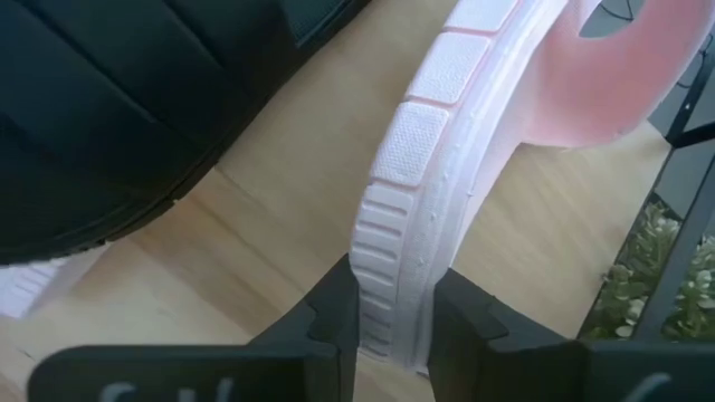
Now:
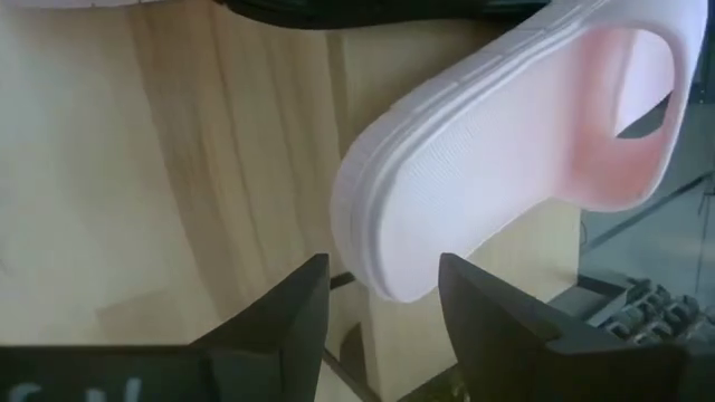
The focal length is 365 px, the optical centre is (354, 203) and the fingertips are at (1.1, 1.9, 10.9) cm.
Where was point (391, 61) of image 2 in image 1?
[285, 160]
